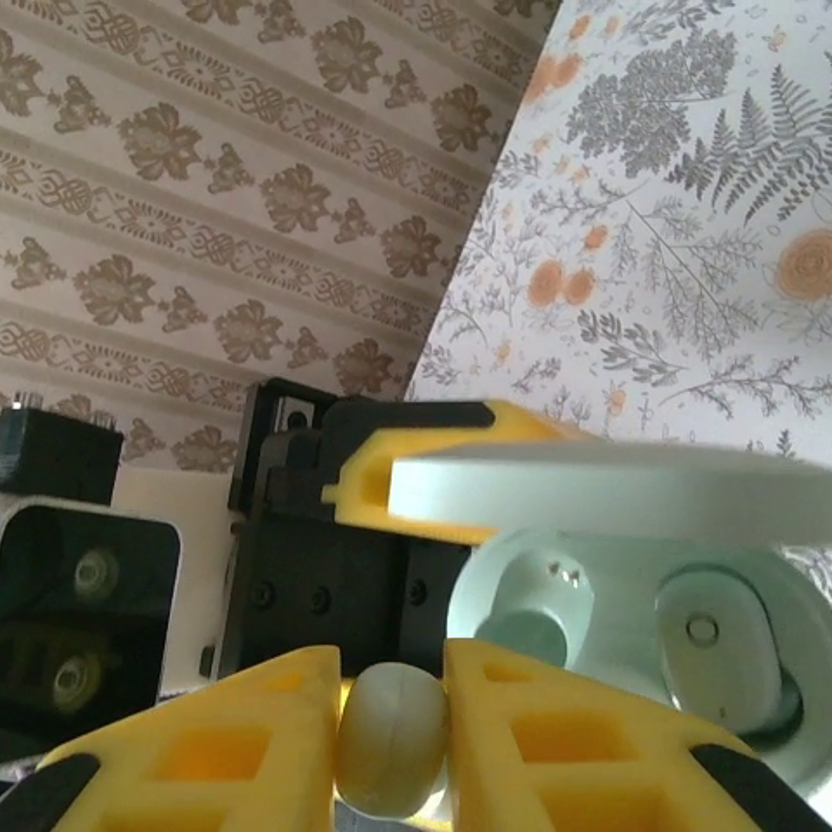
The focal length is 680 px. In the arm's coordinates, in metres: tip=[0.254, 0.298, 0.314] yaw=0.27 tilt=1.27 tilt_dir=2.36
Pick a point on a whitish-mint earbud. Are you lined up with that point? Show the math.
Whitish-mint earbud: at (392, 742)
Where the gripper would land if lowered straight down: (391, 673)
Gap right in the picture ≈ 0.008 m
Gap up in the picture ≈ -0.009 m
Picture right, in the arm's axes = (cos(yaw), sin(yaw)) = (cos(0.27), sin(0.27)) = (0.964, 0.267)
Picture up, in the arm's axes = (-sin(yaw), cos(yaw)) = (-0.267, 0.964)
Move = gap right · picture right + gap up · picture up = 0.008 · (0.964, 0.267) + (-0.009) · (-0.267, 0.964) = (0.010, -0.007) m
New position = tip + move = (0.254, 0.298) + (0.010, -0.007) = (0.264, 0.291) m
Length of the move = √(0.010² + (-0.007)²) = 0.012 m
Lined up (within 0.02 m)? 0.012 < 0.02, so yes
